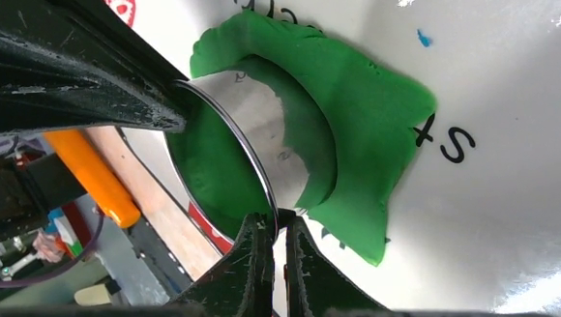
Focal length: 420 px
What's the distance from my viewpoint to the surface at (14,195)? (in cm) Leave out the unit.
45.4
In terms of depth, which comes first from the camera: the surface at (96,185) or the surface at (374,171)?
surface at (374,171)
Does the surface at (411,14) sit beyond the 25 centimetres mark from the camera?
No.
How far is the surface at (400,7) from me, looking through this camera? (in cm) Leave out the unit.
10.4
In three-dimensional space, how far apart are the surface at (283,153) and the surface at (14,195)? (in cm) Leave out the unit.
43.0
